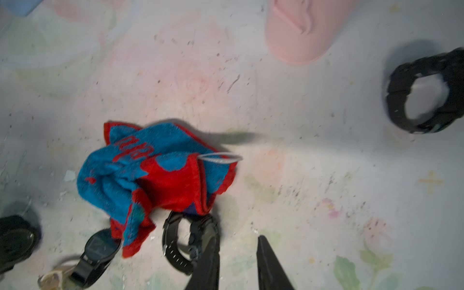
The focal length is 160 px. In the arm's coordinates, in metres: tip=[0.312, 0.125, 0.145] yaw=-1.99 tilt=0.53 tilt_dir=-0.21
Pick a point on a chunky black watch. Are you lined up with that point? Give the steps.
Chunky black watch: at (426, 68)
Where the gripper would land: (246, 195)
Gap right in the image ≈ 0.198 m
Gap up in the image ≈ 0.141 m
Image right, in the arm's axes = (cos(yaw), sin(yaw)) = (cos(-1.99), sin(-1.99)) = (-0.407, -0.913)
Image up, in the arm's axes = (-sin(yaw), cos(yaw)) = (0.913, -0.407)
Move = gap right × image right + gap up × image up = 0.198 × (-0.407, -0.913) + 0.141 × (0.913, -0.407) = (0.048, -0.238) m
Goal = tip + move = (0.312, 0.125) + (0.048, -0.238) = (0.360, -0.113) m
Distance to move = √(0.048² + (-0.238)²) = 0.243 m
Lined up (within 0.02 m)? 0.243 ≥ 0.02, so no
